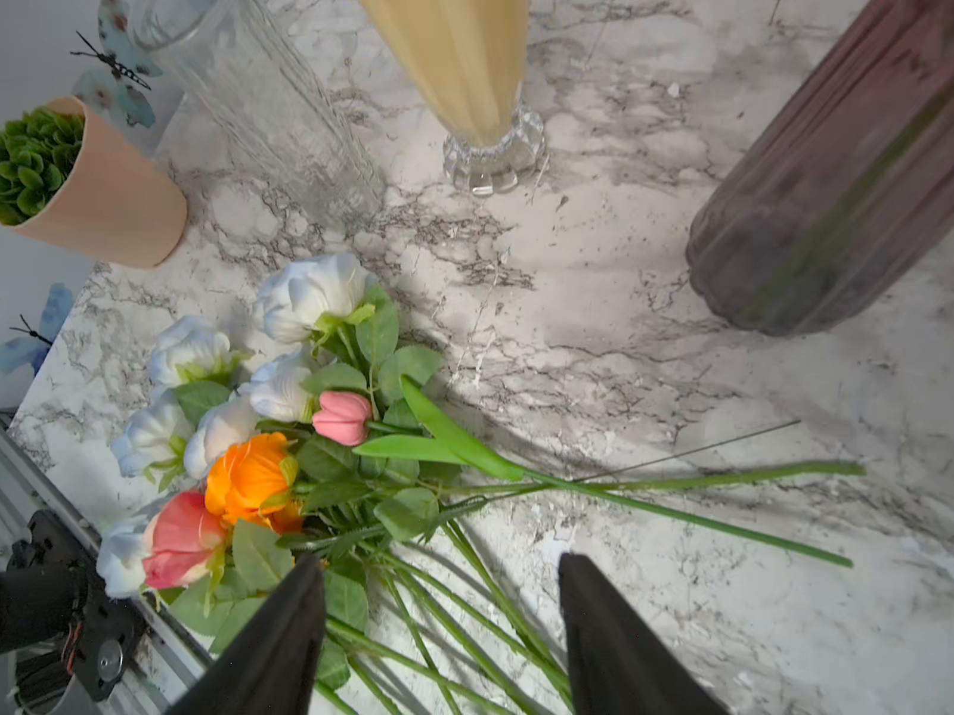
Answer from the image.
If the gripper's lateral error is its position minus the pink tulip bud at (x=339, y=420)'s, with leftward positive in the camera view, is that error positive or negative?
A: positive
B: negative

B

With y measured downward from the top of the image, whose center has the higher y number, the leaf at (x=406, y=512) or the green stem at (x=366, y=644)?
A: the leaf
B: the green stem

B

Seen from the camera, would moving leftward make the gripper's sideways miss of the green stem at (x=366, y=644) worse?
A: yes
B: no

B

